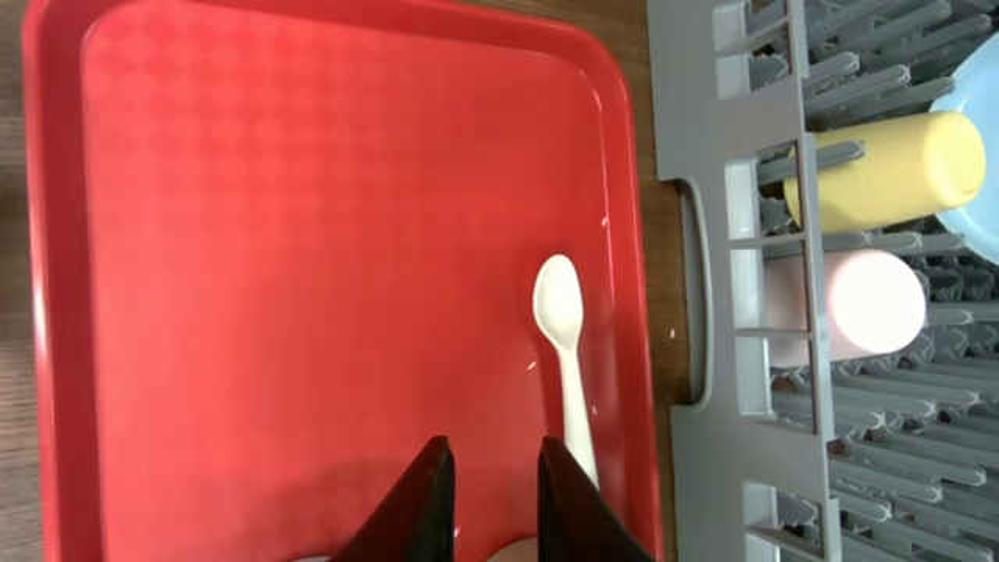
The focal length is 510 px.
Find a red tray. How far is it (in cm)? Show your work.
Location: (281, 234)
Opposite edges: (33, 281), (643, 281)
Size in pixels = 643 - 33 = 610 px
True size ≈ 29.9 cm
Depth = focal length · true size / size in pixels = 510 · 29.9 / 610 = 25.0 cm
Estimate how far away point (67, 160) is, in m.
0.212
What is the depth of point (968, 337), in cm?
43.9
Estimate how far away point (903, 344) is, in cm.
26.9
